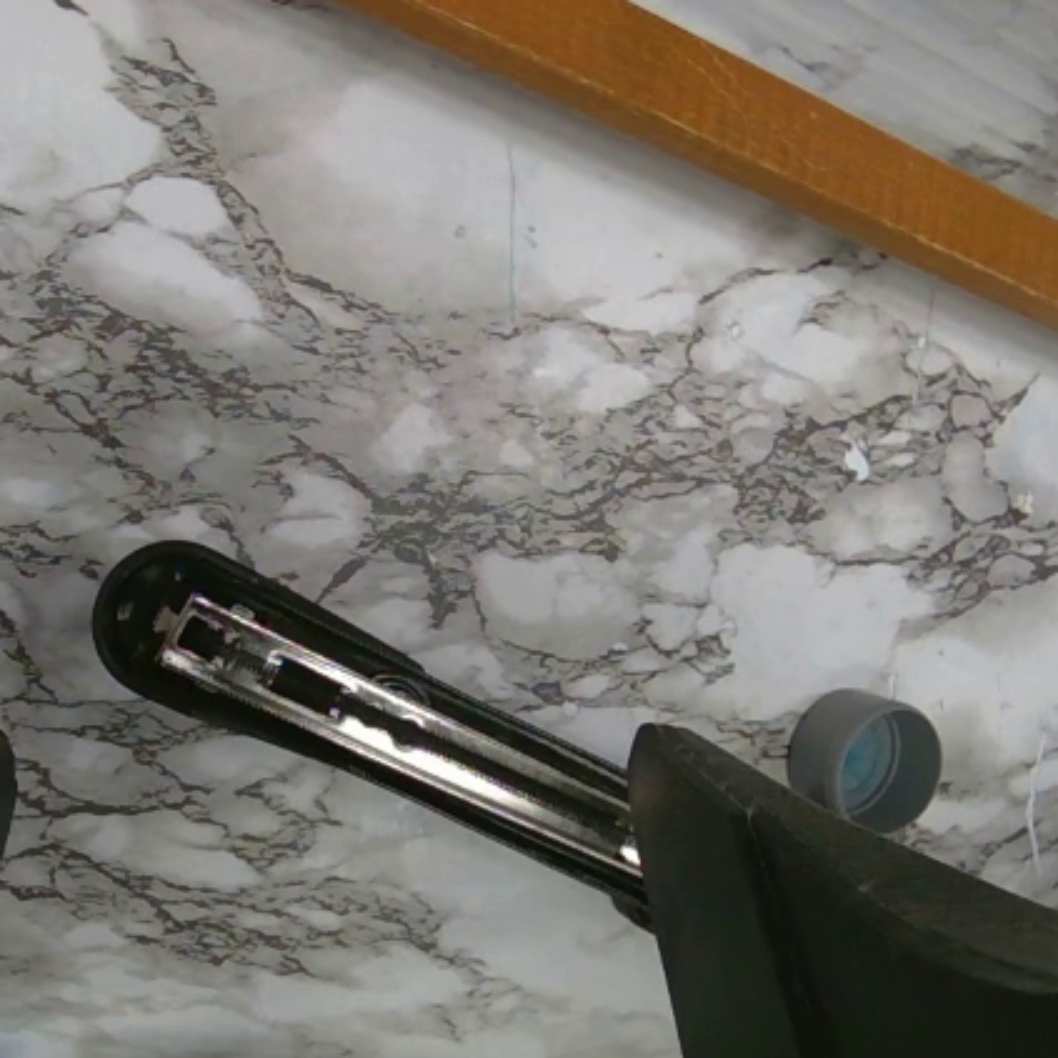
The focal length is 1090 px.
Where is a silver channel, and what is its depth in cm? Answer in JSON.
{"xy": [238, 674], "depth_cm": 19.4}
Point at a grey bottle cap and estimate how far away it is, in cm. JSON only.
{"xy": [864, 749], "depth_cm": 25.3}
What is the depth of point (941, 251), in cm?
22.2
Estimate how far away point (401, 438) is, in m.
0.217
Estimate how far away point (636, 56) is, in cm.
19.5
